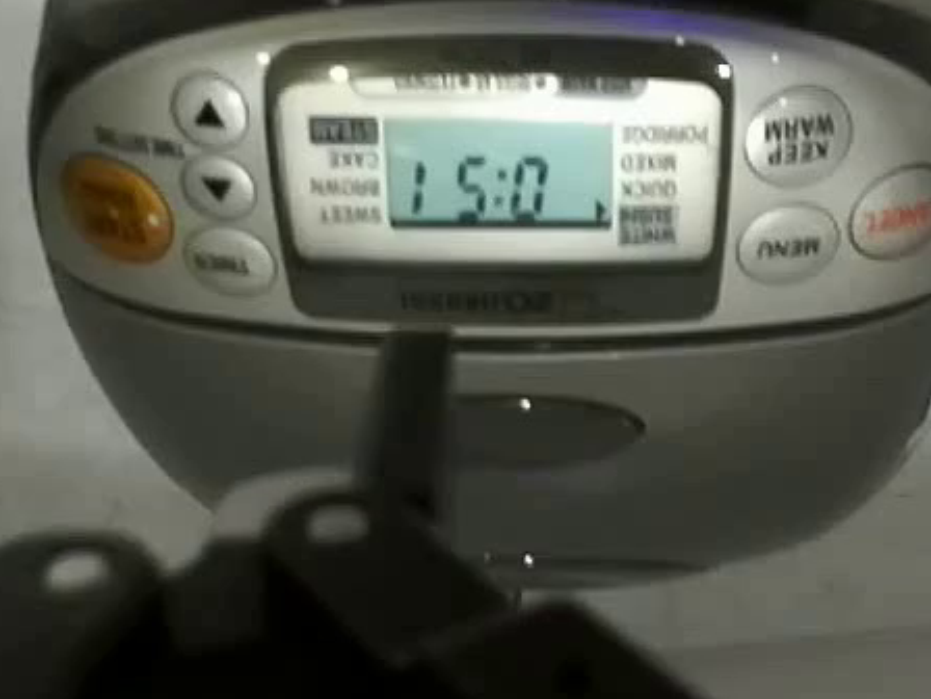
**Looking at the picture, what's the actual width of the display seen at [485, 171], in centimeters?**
Somewhere near 2.1 centimeters.

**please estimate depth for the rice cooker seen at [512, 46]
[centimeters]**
That's 27.9 centimeters.

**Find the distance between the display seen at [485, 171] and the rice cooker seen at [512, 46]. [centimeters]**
The distance is about 2.8 centimeters.

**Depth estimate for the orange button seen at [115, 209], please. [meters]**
About 0.304 meters.

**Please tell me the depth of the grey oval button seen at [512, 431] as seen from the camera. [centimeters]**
I'd say 33.0 centimeters.

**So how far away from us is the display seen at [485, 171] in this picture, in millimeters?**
About 296 millimeters from the camera.

